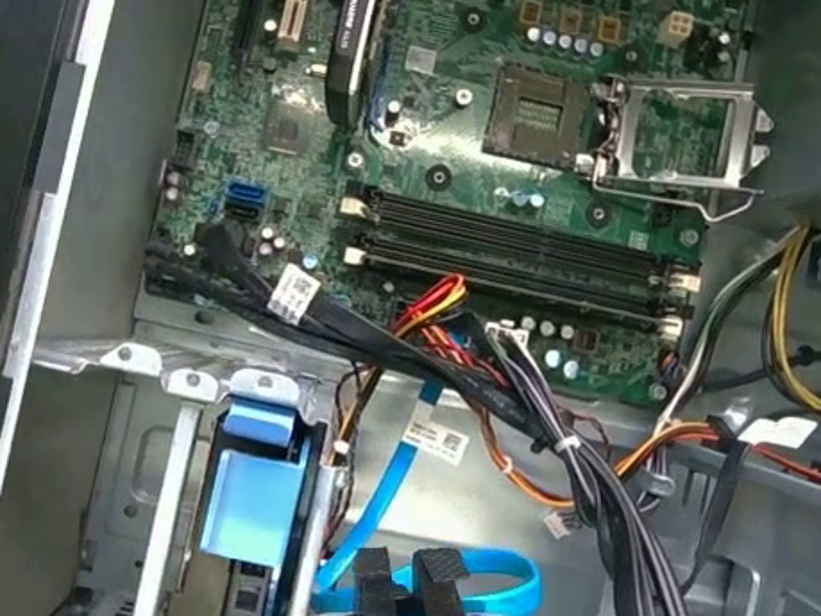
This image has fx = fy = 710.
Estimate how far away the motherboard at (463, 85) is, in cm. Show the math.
Real size ≈ 24.9 cm
Endpoints: (203, 19), (754, 160)
Apparent size = √((754 − 203)² + (160 − 19)²) = 569 px
Depth = focal length × real size / apparent size = 710 × 24.9 / 569 = 31.1 cm
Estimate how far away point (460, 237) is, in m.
0.31
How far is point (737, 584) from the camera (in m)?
0.32
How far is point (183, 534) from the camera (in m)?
0.18
